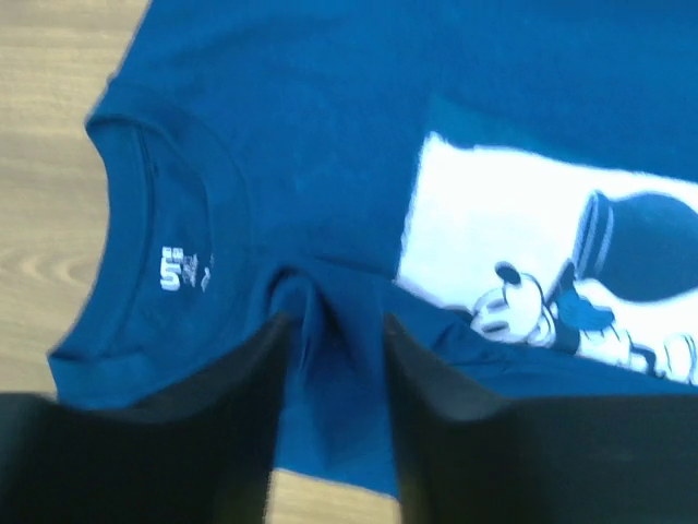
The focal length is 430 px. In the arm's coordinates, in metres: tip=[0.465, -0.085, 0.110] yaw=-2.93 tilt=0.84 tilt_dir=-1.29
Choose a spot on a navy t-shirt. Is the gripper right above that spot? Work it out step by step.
Navy t-shirt: pixel (338, 164)
Where the gripper would land: (351, 297)
Gap right in the picture: about -0.008 m
Gap up in the picture: about 0.072 m
Picture right, in the arm's axes = (cos(yaw), sin(yaw)) = (cos(-2.93), sin(-2.93)) = (-0.978, -0.210)
Picture up, in the arm's axes = (-sin(yaw), cos(yaw)) = (0.210, -0.978)
Move = gap right * picture right + gap up * picture up = -0.008 * (-0.978, -0.210) + 0.072 * (0.210, -0.978) = (0.023, -0.069) m
Goal = tip + move = (0.465, -0.085) + (0.023, -0.069) = (0.488, -0.154) m
Distance to move = sqrt(0.023^2 + (-0.069)^2) = 0.073 m
Lined up (within 0.02 m)? 0.073 >= 0.02, so no
